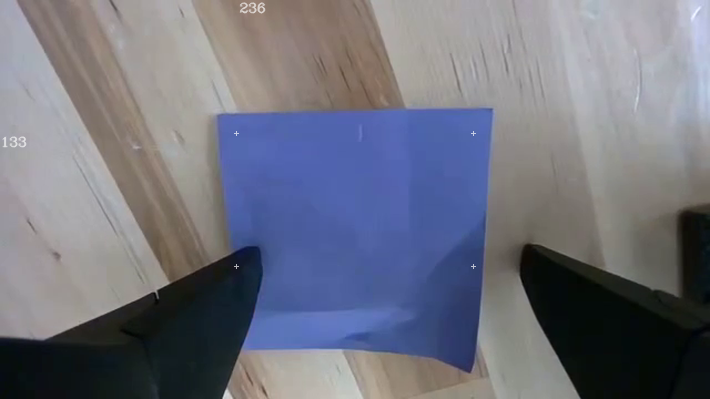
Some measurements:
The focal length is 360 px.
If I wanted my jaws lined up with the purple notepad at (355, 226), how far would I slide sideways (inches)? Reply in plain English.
0.5 in to the left or so.

